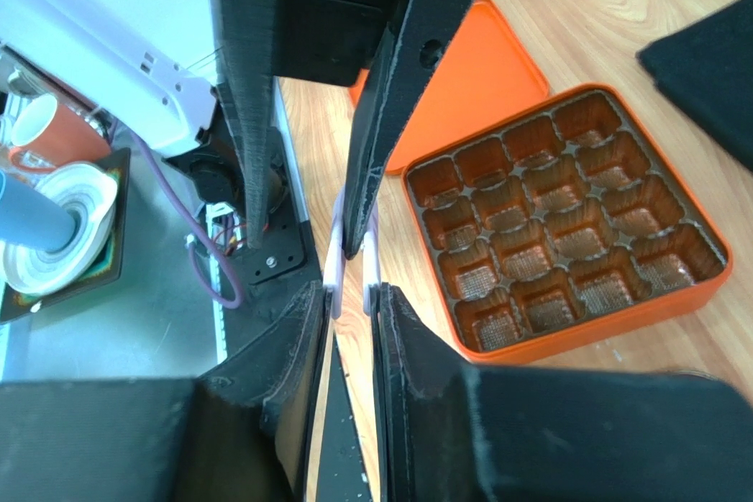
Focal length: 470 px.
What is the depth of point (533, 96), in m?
0.450
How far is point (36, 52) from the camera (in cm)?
31.2
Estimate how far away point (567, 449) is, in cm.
3.0
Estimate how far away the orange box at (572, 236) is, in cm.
37.2
